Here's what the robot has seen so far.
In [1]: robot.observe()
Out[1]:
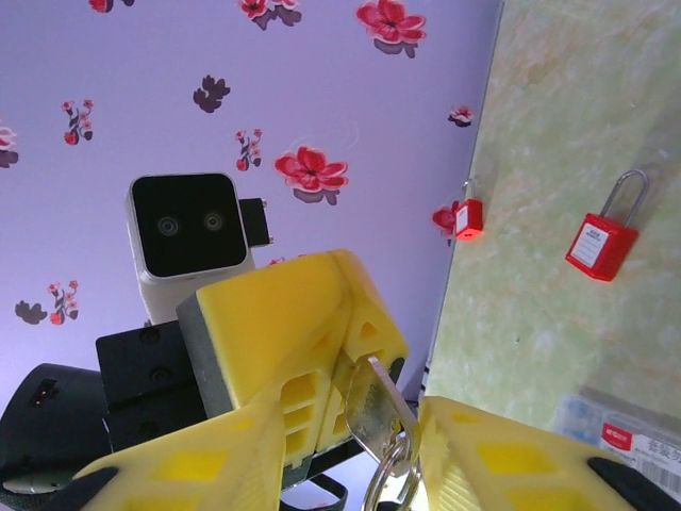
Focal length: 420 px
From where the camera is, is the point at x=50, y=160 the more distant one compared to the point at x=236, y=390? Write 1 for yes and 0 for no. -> 1
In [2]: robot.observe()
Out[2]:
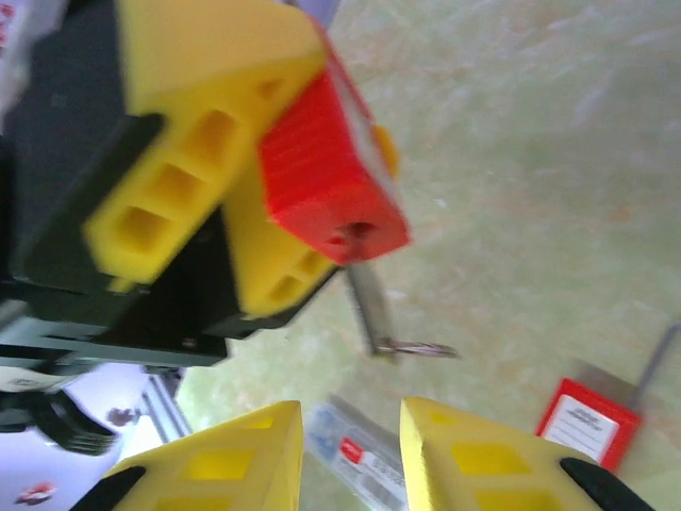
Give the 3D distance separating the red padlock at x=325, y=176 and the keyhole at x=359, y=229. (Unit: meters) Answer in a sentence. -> The straight-line distance between the red padlock at x=325, y=176 and the keyhole at x=359, y=229 is 0.018 metres.
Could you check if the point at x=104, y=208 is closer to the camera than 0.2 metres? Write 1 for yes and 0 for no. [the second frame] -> 1
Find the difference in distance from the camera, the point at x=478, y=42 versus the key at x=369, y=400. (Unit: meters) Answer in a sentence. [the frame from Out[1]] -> Subtracting the depth of the key at x=369, y=400 from that of the point at x=478, y=42 gives 0.605 metres.
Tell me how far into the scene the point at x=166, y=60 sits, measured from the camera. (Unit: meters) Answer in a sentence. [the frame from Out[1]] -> The depth at the point at x=166, y=60 is 0.612 metres.
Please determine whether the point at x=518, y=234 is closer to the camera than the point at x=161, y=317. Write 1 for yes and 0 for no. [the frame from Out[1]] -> 0
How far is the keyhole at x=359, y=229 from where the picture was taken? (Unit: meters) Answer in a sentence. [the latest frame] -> Seen from the camera, the keyhole at x=359, y=229 lies at a depth of 0.091 metres.
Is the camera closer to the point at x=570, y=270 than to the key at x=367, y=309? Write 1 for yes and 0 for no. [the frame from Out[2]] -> 0
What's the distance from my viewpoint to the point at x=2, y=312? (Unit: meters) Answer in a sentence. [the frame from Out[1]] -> The distance from the camera to the point at x=2, y=312 is 0.597 metres.
